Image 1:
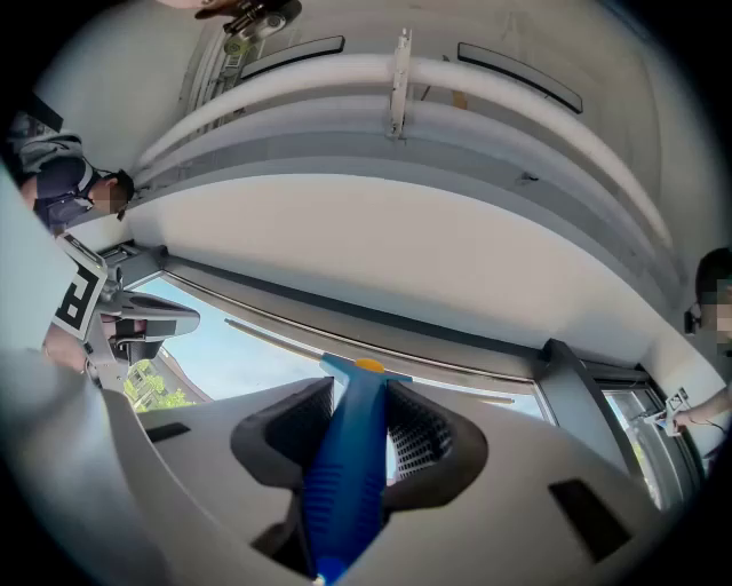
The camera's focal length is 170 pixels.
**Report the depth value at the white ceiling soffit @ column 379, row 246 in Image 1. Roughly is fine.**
Estimated at 0.35 m.

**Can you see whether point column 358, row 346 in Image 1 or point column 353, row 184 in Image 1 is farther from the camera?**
That's point column 358, row 346 in Image 1.

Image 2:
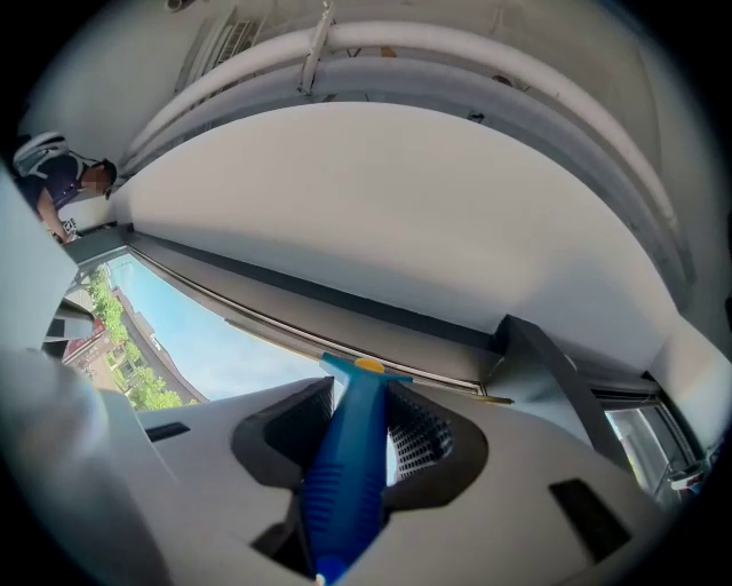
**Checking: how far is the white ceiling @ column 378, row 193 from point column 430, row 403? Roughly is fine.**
0.23 m

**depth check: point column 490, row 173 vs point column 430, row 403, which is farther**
point column 490, row 173

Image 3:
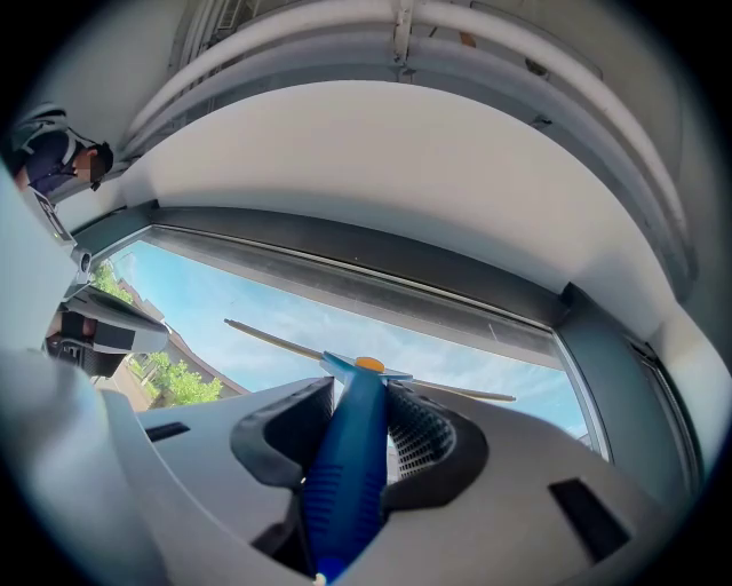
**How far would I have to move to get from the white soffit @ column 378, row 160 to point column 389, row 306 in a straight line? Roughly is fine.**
About 0.30 m.

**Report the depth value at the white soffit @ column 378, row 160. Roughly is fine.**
Depth: 0.26 m.

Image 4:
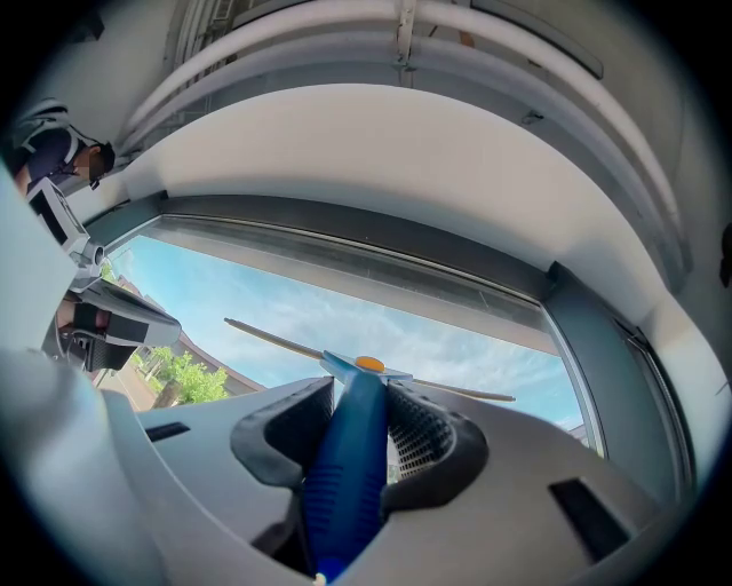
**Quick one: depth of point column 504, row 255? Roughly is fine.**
Roughly 0.36 m from the viewpoint.

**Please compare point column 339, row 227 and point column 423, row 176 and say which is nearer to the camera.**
Point column 423, row 176, I think.

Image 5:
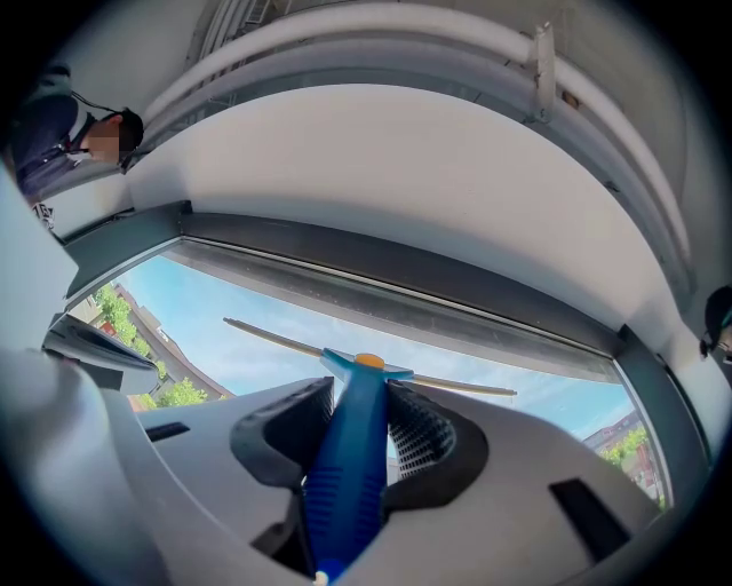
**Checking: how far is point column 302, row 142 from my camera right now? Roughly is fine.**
About 0.26 m.

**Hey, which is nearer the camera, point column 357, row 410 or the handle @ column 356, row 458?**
The handle @ column 356, row 458 is the nearer one.

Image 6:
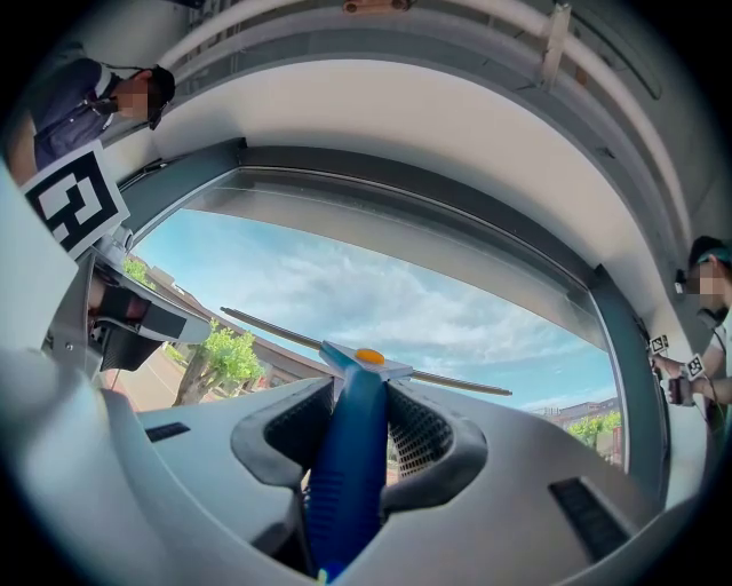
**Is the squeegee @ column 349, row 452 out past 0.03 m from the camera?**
yep

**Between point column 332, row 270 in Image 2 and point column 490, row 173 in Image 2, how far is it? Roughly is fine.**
Estimated: 0.26 m.

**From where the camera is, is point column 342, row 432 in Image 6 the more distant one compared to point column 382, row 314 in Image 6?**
nope

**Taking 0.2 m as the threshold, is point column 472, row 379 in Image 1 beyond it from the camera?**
yep

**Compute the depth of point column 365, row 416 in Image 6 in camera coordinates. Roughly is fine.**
Somewhere near 0.08 m.

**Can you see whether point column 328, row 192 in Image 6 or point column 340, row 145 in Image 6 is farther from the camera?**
Point column 328, row 192 in Image 6 is deeper.

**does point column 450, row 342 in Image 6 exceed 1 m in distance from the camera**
nope

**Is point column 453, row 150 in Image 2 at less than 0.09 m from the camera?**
nope

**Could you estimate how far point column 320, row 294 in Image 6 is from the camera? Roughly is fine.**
Maybe 0.65 m.

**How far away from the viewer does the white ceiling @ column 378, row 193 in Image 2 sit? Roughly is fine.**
Depth: 0.21 m.

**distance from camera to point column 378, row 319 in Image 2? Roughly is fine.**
Looks like 0.26 m.

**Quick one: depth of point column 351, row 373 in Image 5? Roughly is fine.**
The depth is 0.11 m.

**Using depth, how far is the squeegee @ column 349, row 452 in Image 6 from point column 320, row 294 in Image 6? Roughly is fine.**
It comes to 0.61 m.

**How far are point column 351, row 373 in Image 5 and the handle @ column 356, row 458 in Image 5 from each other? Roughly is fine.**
Approximately 0.05 m.

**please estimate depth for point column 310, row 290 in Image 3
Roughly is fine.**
It's about 0.44 m away.

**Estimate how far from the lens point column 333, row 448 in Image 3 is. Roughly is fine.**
About 0.06 m.

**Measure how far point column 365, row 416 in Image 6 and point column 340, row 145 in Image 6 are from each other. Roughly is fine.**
Approximately 0.67 m.

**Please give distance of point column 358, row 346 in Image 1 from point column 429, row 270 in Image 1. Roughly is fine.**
I'd say 0.24 m.

